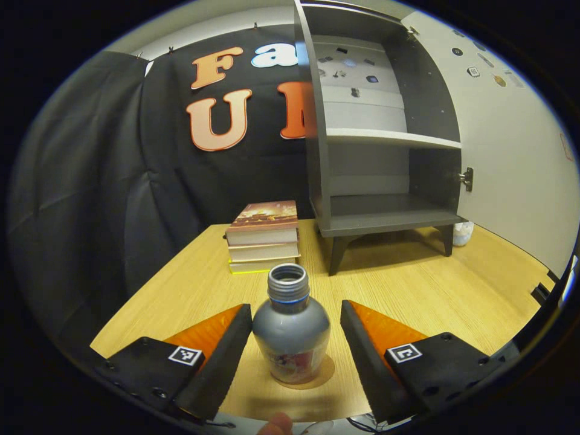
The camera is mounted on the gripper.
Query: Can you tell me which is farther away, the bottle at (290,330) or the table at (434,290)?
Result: the table
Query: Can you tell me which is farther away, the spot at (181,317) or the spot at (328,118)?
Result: the spot at (328,118)
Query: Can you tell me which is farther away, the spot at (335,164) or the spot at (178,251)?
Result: the spot at (178,251)
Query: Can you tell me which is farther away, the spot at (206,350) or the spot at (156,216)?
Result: the spot at (156,216)
